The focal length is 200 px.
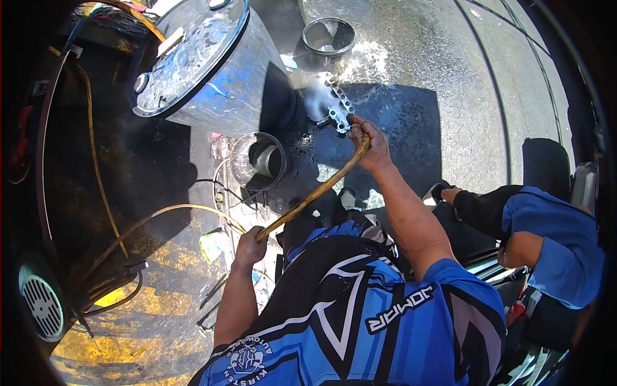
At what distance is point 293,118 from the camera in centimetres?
129.2

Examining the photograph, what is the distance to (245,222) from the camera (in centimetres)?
146.0

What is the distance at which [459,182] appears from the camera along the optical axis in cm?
118.1

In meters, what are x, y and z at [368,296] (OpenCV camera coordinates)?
(0.076, 0.119, 0.222)

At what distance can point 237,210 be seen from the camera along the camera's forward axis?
143.3 cm

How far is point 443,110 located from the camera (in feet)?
3.65

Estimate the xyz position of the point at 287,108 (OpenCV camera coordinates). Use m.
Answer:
(-0.144, -0.637, 1.237)

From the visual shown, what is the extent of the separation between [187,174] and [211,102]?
0.77 metres

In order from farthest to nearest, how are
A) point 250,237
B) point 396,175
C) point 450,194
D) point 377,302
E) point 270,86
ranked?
point 450,194, point 270,86, point 250,237, point 396,175, point 377,302

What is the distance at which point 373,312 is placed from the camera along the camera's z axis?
19.1 centimetres

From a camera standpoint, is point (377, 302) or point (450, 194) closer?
point (377, 302)

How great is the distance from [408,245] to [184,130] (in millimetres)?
1339

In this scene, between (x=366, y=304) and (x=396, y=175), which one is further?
(x=396, y=175)

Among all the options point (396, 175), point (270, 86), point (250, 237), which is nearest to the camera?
point (396, 175)

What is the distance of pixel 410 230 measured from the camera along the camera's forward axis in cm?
35.8

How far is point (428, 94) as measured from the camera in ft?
3.67

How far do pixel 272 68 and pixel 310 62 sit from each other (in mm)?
662

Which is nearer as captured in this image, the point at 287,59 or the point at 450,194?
the point at 450,194

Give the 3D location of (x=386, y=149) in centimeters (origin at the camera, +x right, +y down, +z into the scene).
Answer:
(16.3, -11.1, 38.4)

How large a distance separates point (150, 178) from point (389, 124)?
4.951 ft

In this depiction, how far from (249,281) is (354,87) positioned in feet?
4.36

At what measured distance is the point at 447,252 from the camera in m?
0.29

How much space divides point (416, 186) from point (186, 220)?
1576 millimetres
